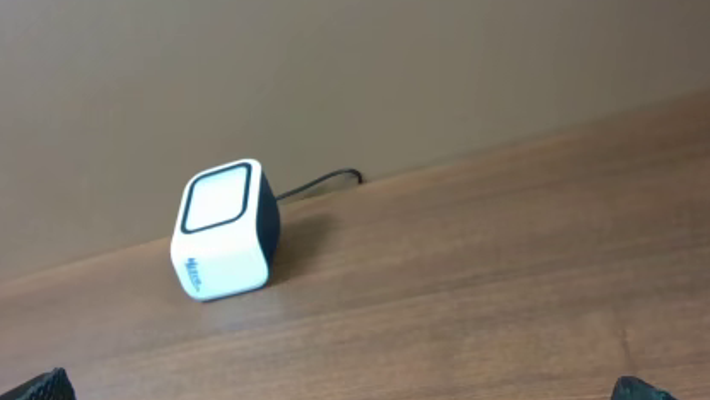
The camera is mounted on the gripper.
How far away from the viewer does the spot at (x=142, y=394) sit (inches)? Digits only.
17.0
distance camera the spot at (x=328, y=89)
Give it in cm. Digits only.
60.1
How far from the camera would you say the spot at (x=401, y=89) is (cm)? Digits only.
59.5
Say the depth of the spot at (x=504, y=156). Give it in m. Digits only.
0.583
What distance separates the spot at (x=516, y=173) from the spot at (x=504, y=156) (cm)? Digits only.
4.3
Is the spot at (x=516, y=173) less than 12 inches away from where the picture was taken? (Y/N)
N
